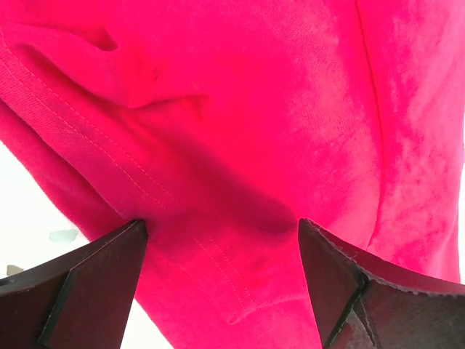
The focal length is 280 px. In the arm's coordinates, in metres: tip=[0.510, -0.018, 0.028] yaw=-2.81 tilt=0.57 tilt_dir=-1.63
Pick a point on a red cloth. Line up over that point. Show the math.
Red cloth: at (219, 121)
Spot straight below the gripper: (221, 223)
Offset right in the image ≈ -0.002 m
Offset up in the image ≈ 0.053 m
Image right, in the arm's axes = (cos(yaw), sin(yaw)) = (cos(-2.81), sin(-2.81)) = (-0.946, -0.326)
Image up, in the arm's axes = (-sin(yaw), cos(yaw)) = (0.326, -0.946)
Move = offset right × image right + offset up × image up = -0.002 × (-0.946, -0.326) + 0.053 × (0.326, -0.946) = (0.019, -0.049) m
Goal = tip + move = (0.510, -0.018) + (0.019, -0.049) = (0.529, -0.067) m
Distance to move = √(0.019² + (-0.049)²) = 0.053 m
Already lined up (within 0.02 m)? 0.053 ≥ 0.02, so no
